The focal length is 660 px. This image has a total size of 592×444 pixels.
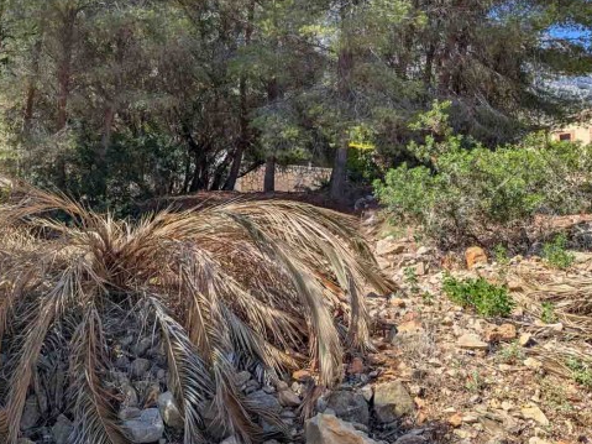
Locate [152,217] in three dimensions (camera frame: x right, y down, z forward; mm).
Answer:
(-1082, -37, 4901)

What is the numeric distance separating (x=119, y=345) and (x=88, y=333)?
0.27m

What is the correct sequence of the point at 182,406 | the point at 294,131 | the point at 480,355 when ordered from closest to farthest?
the point at 182,406
the point at 480,355
the point at 294,131

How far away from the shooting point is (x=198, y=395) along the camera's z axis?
341cm

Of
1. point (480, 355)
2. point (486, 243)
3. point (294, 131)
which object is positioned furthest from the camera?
point (294, 131)

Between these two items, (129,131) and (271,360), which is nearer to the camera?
(271,360)

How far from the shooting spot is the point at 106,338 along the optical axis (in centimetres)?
380

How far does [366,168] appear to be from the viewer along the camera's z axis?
433 inches

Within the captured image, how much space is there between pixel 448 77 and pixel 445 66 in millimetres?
246

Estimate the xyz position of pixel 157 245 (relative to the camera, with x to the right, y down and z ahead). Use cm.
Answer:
(-88, 15, 414)

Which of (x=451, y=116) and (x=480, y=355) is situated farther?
(x=451, y=116)

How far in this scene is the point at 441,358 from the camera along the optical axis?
3977mm

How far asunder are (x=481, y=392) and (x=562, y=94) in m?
10.2

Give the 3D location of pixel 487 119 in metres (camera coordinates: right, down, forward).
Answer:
(3.12, -1.68, 11.01)

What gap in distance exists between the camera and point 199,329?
11.9ft

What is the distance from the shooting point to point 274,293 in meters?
4.18

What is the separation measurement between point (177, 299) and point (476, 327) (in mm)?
1911

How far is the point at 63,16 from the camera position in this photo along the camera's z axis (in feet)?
33.6

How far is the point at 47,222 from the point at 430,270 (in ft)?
10.5

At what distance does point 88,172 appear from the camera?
10176mm

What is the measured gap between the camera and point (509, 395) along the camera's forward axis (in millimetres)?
3668

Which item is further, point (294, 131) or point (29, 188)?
point (294, 131)

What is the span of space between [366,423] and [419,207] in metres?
3.10
